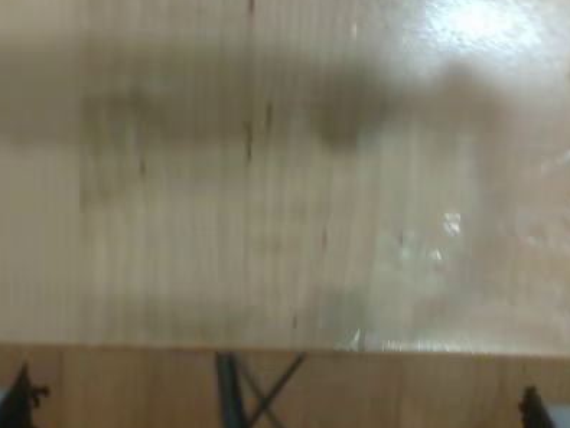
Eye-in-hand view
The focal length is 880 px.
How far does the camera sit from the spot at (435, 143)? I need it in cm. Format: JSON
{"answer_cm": 22.6}
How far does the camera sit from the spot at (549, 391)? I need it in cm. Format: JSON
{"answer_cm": 107.7}
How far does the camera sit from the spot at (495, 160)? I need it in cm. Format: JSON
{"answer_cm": 22.8}
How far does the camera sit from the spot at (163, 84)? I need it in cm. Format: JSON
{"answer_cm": 22.1}
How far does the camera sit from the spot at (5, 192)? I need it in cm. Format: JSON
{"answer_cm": 22.6}
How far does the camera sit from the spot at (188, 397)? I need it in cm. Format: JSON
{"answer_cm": 106.0}
